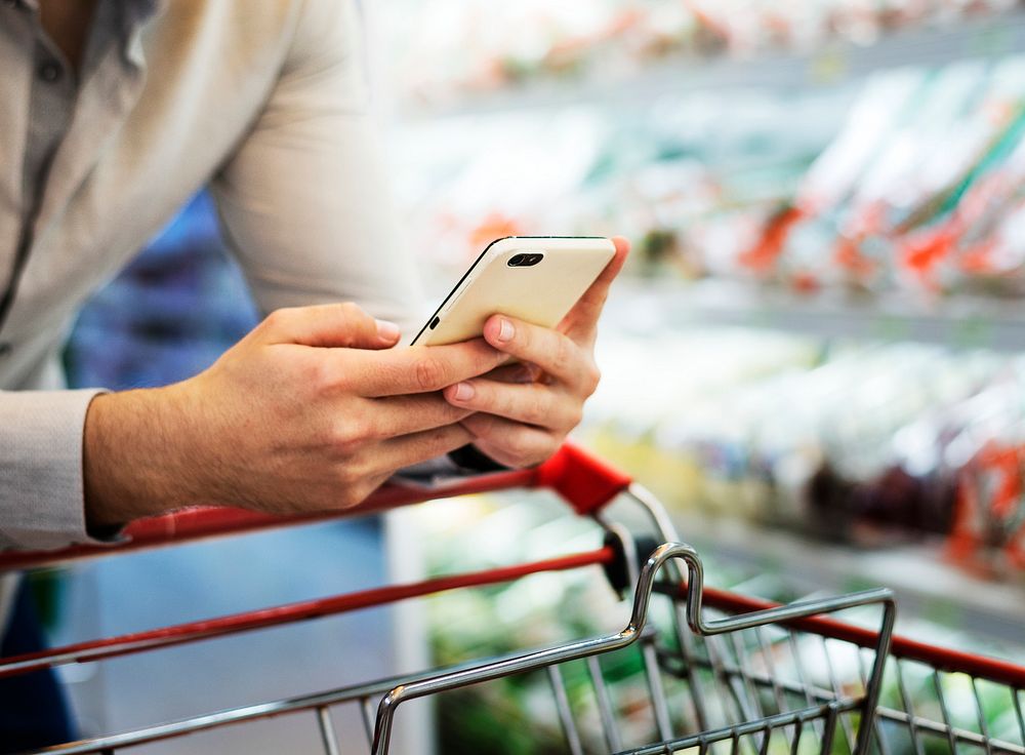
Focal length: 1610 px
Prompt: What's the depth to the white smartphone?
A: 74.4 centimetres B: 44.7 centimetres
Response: A

